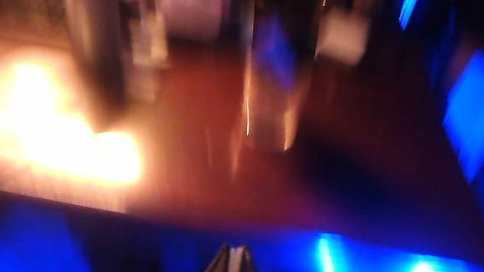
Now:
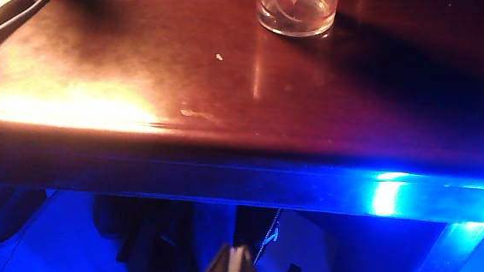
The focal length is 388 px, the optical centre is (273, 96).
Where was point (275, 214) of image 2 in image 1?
hidden
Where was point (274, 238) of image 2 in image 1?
out of view
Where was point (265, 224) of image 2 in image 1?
hidden
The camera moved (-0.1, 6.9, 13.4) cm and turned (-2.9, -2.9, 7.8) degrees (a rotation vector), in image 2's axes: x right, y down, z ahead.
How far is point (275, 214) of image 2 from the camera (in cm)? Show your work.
Match in image 1: hidden, so can't triangulate
Depth by eye ≈ 74.7 cm
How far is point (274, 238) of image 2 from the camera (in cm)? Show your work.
Match in image 1: out of view, so can't triangulate
Depth by eye ≈ 75.0 cm
